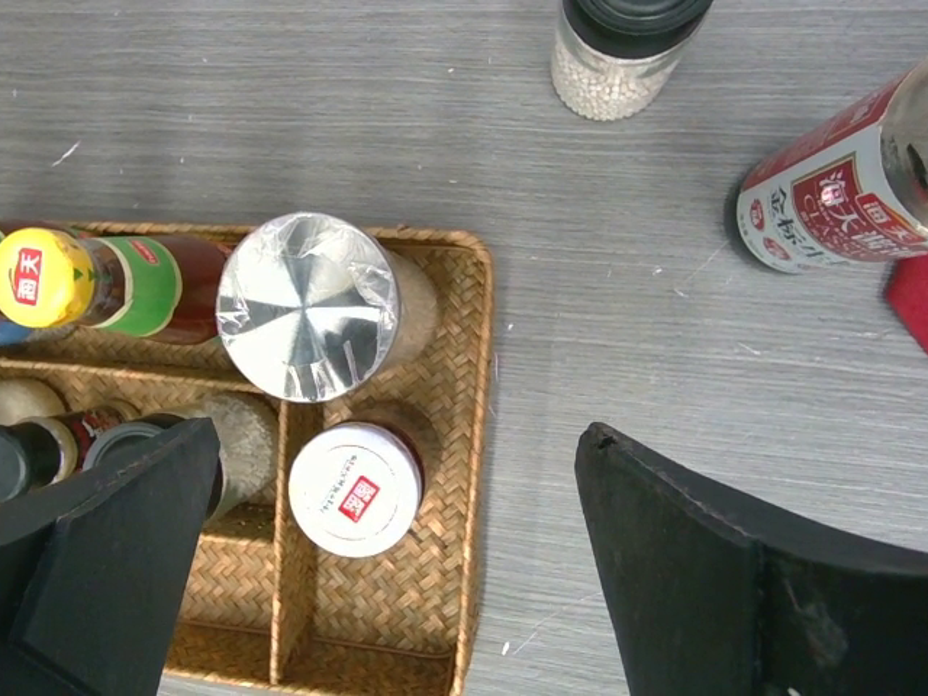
Input: How far is it from the fingertips to the tray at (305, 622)?
Options: 41.4 centimetres | 28.4 centimetres
Output: 28.4 centimetres
Input: The white-lidded jar at (357, 470) — how far ahead of the fingertips along the approach axis?
Options: 3.9 centimetres | 1.5 centimetres | 2.4 centimetres | 6.2 centimetres
Output: 6.2 centimetres
Input: Which direction and how far sideways to align the fingertips with the white-lidded jar at (357, 470)?
Output: left by 1.7 centimetres
